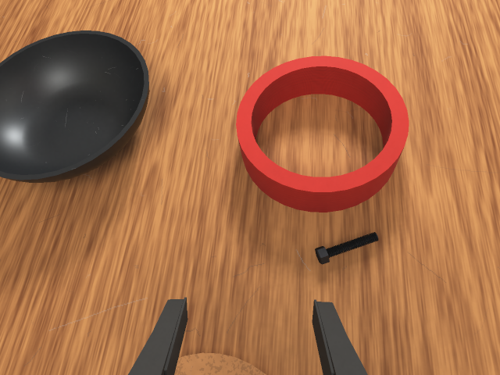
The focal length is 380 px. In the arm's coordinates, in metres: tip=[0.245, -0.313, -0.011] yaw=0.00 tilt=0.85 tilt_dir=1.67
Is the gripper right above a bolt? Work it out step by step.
Bolt: at (344, 247)
Spot straight below the gripper: (261, 330)
Error right in the image ≈ 0.042 m
Error up in the image ≈ 0.039 m
Image right, in the arm's axes = (cos(yaw), sin(yaw)) = (cos(0.00), sin(0.00)) = (1.000, 0.000)
Image up, in the arm's axes = (-sin(yaw), cos(yaw)) = (0.000, 1.000)
Move = error right × image right + error up × image up = 0.042 × (1.000, 0.000) + 0.039 × (0.000, 1.000) = (0.042, 0.039) m
Target = tip + move = (0.245, -0.313) + (0.042, 0.039) = (0.287, -0.274) m
Length of the move = √(0.042² + 0.039²) = 0.057 m
Lined up (within 0.02 m)? 0.057 ≥ 0.02, so no
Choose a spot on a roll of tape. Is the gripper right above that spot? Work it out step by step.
Roll of tape: at (331, 83)
Spot straight below the gripper: (261, 330)
Error right in the image ≈ 0.044 m
Error up in the image ≈ 0.144 m
Image right, in the arm's axes = (cos(yaw), sin(yaw)) = (cos(0.00), sin(0.00)) = (1.000, 0.000)
Image up, in the arm's axes = (-sin(yaw), cos(yaw)) = (0.000, 1.000)
Move = error right × image right + error up × image up = 0.044 × (1.000, 0.000) + 0.144 × (0.000, 1.000) = (0.044, 0.144) m
Target = tip + move = (0.245, -0.313) + (0.044, 0.144) = (0.289, -0.169) m
Length of the move = √(0.044² + 0.144²) = 0.151 m
Lined up (within 0.02 m)? 0.151 ≥ 0.02, so no
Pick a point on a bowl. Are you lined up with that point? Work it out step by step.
Bowl: at (69, 105)
Spot straight below the gripper: (261, 330)
Error right in the image ≈ -0.133 m
Error up in the image ≈ 0.146 m
Image right, in the arm's axes = (cos(yaw), sin(yaw)) = (cos(0.00), sin(0.00)) = (1.000, 0.000)
Image up, in the arm's axes = (-sin(yaw), cos(yaw)) = (0.000, 1.000)
Move = error right × image right + error up × image up = -0.133 × (1.000, 0.000) + 0.146 × (0.000, 1.000) = (-0.133, 0.146) m
Target = tip + move = (0.245, -0.313) + (-0.133, 0.146) = (0.112, -0.167) m
Length of the move = √((-0.133)² + 0.146²) = 0.197 m
Lined up (within 0.02 m)? 0.197 ≥ 0.02, so no
